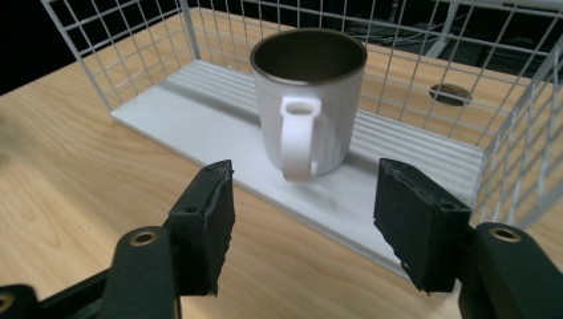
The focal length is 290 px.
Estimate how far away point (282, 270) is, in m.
0.223
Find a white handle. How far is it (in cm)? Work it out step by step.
Position in the image: (299, 110)
Edge pixels: (300, 97), (300, 180)
Apparent size = 180 - 97 = 83 px
Real size ≈ 5.6 cm
Depth = focal length · real size / apparent size = 290 · 5.6 / 83 = 19.6 cm
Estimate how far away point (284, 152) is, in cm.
18.7
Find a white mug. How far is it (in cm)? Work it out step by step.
Position in the image: (307, 61)
Edge pixels: (304, 29), (327, 172)
Apparent size = √((327 - 304)² + (172 - 29)²) = 145 px
Real size ≈ 12.7 cm
Depth = focal length · real size / apparent size = 290 · 12.7 / 145 = 25.4 cm
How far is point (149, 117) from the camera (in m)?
0.340
